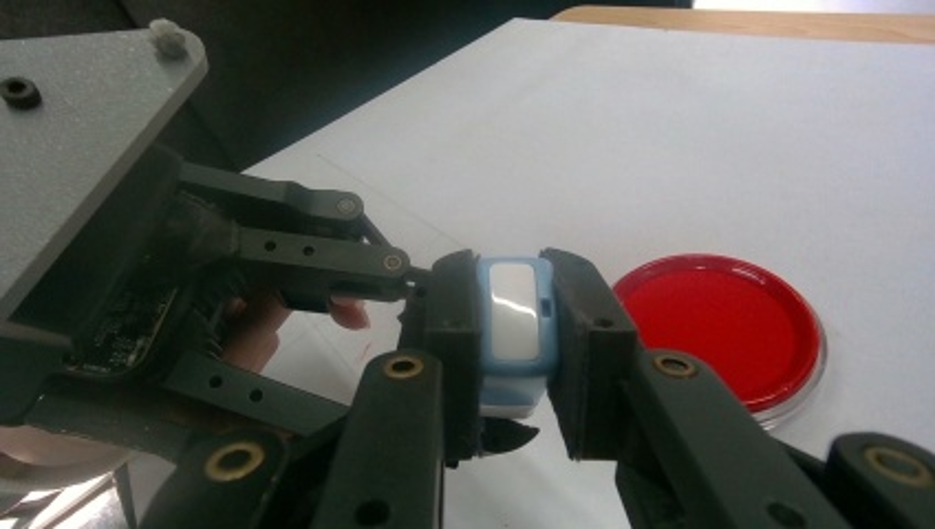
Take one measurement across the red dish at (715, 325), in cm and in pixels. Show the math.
Physical size ≈ 7.4 cm
Edges: (646, 265), (815, 381)
Size in the image = √((815 - 646)² + (381 - 265)²) = 205 px
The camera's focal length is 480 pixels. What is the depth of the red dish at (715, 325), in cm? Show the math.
Distance from the camera = focal length × physical size / size in the image = 480 × 7.4 / 205 = 17.3 cm
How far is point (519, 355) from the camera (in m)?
0.085
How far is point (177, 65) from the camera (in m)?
0.083
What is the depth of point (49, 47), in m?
0.077
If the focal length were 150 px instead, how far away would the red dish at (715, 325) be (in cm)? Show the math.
Distance from the camera = focal length × physical size / size in the image = 150 × 7.4 / 205 = 5.4 cm
